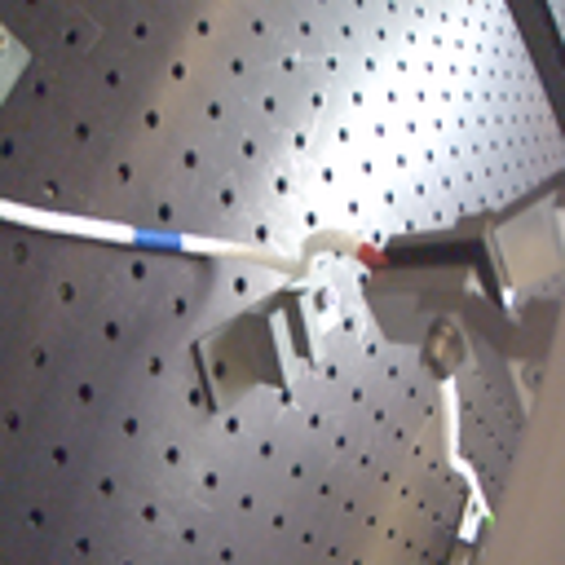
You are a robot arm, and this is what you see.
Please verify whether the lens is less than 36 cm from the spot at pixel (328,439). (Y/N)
Y
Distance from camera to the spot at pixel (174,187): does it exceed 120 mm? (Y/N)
Y
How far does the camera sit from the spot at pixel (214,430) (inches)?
9.0 in
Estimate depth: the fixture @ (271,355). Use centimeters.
22.3 cm
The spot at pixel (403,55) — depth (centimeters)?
31.6 cm
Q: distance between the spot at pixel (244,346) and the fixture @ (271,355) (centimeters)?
1.9 cm
